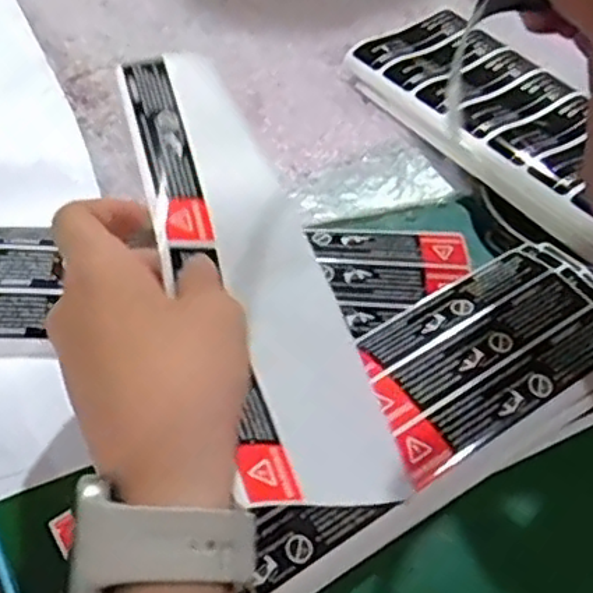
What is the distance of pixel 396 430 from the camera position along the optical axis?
326mm

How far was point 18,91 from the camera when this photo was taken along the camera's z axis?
0.489 meters

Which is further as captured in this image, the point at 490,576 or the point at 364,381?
the point at 364,381

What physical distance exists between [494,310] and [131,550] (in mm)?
201

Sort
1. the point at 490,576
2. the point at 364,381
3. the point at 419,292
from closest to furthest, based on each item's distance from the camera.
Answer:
the point at 490,576 → the point at 364,381 → the point at 419,292

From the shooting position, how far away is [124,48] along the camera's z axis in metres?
0.531

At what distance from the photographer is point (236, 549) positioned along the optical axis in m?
0.235

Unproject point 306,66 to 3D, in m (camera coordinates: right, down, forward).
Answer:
(0.006, -0.148, 0.506)

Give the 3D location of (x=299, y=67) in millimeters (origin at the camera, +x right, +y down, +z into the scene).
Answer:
(1, -146, 505)

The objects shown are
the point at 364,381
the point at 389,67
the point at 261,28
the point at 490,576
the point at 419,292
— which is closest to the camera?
the point at 490,576

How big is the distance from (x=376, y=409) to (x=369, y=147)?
180 millimetres

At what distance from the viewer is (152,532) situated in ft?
0.745

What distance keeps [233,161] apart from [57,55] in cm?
20.5

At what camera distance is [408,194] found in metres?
0.439

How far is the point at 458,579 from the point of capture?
11.87 inches

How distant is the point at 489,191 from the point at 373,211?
0.061 metres

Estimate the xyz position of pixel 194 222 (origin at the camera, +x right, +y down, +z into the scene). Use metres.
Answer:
(-0.045, -0.033, 0.347)

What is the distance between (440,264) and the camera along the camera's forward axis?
1.317 ft

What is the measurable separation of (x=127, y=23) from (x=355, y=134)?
203mm

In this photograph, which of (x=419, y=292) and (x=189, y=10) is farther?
(x=189, y=10)

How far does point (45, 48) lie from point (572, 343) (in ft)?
1.268

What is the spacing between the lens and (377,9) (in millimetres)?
539

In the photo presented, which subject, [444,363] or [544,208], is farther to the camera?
[544,208]
